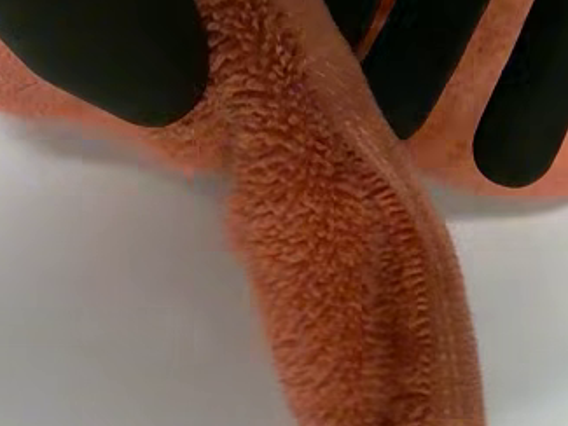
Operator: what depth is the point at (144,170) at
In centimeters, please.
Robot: Approximately 17.0 cm.
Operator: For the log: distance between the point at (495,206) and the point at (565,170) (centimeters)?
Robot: About 3.0 cm apart.
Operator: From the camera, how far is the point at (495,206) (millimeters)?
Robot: It's 222 mm away.
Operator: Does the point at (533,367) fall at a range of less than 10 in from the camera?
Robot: Yes
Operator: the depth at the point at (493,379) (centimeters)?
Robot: It's 21.2 cm away.
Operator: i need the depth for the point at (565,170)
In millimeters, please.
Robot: Its depth is about 229 mm.
